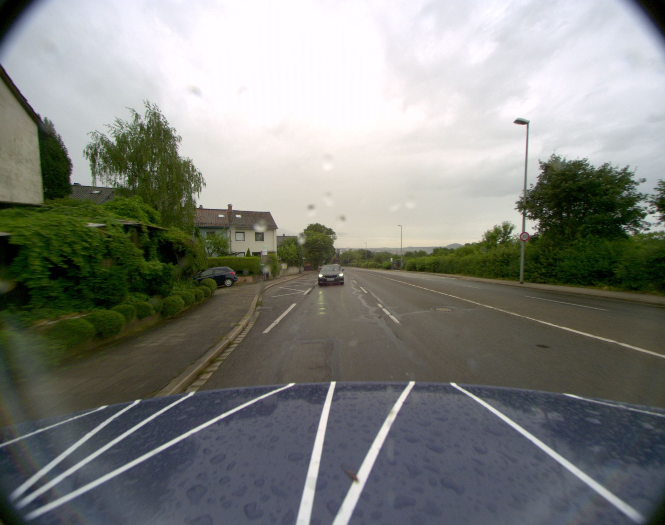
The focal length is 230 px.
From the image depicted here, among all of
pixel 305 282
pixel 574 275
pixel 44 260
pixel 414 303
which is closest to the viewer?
pixel 44 260

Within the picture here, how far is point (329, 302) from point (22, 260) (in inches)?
317

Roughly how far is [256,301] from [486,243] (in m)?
23.8

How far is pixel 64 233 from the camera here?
13.5 feet

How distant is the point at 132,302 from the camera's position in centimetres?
582

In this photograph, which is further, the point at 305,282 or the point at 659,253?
the point at 305,282

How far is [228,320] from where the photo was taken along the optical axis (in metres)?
6.88

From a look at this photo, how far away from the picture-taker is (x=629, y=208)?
1222 centimetres

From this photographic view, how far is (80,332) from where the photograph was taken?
388 cm

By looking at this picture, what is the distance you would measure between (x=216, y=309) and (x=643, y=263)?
17.3 m

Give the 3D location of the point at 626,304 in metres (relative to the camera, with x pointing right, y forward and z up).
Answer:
(11.31, 9.03, -1.53)

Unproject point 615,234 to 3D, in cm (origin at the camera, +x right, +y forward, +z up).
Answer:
(1514, 1255, 164)

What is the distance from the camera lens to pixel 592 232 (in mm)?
13022

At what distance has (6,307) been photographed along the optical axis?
3545 millimetres

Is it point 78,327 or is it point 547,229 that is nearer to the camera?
point 78,327

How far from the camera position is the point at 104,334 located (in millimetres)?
4146

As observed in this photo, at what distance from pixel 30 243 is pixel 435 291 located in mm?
13837

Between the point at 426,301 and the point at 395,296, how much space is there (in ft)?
5.91

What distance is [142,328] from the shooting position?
5480 mm

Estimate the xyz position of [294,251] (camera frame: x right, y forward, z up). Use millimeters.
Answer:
(-5755, 34408, 2050)

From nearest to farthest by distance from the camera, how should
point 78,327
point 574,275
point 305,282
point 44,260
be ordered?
point 44,260 → point 78,327 → point 574,275 → point 305,282

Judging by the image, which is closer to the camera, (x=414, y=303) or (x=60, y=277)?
(x=60, y=277)

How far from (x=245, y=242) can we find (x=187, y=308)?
84.0 ft
